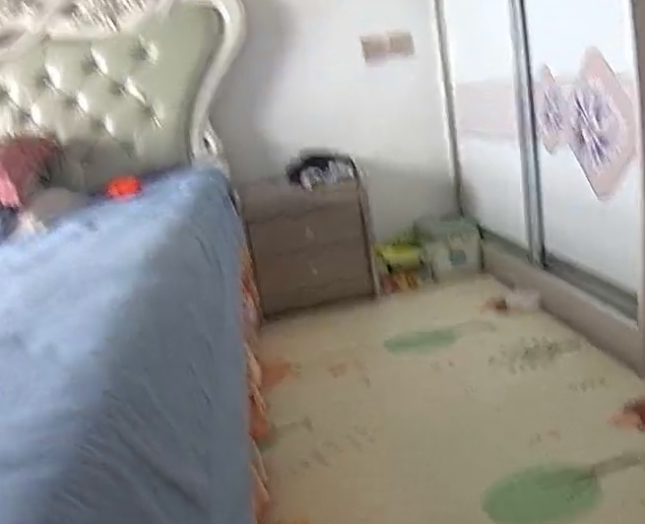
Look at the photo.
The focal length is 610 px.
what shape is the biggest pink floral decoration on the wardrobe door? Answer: roughly a diamond
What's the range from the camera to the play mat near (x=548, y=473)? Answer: About 0.96 metres from the camera.
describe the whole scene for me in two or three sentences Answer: it's a slightly blurry view of a bedroom, with a blue-covered bed and a tufted pale green headboard on the left. a small set of drawers with some dark stuff on top stands beside the bed, with a few containers on the floor next to it. there's a wardrobe with white sliding doors on the right, and the floor has a cream covering with green and orange patterns.
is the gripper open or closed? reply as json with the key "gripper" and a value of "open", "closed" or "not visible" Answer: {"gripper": "not visible"}
